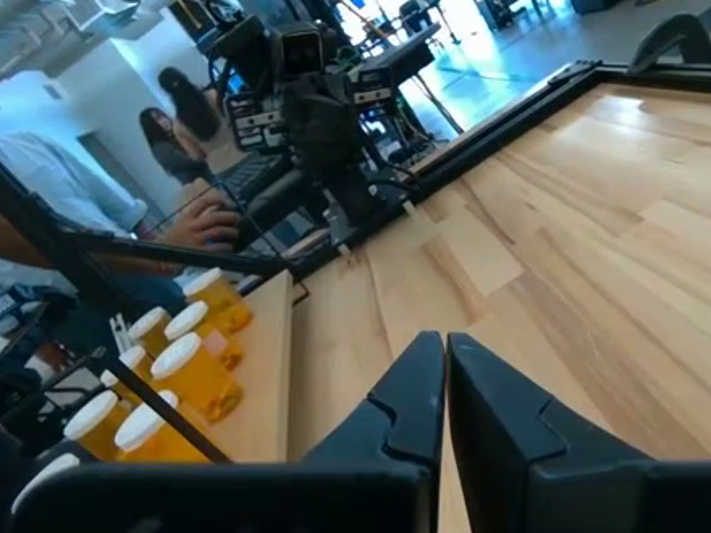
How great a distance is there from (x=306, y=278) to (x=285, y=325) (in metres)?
0.226

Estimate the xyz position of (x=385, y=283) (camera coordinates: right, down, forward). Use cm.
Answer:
(3.4, 1.8, 57.8)

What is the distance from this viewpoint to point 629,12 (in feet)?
11.438

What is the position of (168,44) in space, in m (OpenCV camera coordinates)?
(-1.482, -1.781, 4.306)

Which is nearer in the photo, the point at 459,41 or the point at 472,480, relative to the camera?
the point at 472,480

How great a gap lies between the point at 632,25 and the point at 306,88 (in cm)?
354.0

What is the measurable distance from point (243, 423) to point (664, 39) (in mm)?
602

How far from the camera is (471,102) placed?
3.562m

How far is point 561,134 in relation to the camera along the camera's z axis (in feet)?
2.031

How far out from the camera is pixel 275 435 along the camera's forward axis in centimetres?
37.3

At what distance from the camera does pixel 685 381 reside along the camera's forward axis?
25.7 cm

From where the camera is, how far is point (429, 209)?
2.247ft

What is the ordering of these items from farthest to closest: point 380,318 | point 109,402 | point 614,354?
point 380,318, point 109,402, point 614,354

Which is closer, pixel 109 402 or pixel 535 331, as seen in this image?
pixel 535 331

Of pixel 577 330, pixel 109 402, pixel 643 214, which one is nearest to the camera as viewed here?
pixel 577 330

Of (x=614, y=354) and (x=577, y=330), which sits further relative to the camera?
(x=577, y=330)

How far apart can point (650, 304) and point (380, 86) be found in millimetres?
376

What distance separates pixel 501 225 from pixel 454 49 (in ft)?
14.353

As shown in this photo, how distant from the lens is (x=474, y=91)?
372.7 centimetres

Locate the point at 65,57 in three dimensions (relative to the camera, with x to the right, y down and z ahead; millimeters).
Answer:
(-2193, -1594, 4147)

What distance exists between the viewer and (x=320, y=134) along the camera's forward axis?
0.579 meters

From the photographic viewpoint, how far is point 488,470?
0.073 meters

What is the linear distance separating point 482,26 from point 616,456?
4957mm
